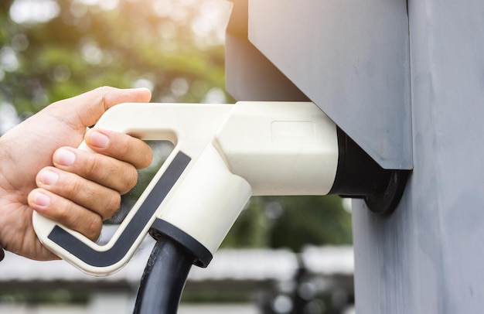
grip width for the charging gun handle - 7.5 cm
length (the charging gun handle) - 14.7 cm
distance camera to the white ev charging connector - 60.9 cm
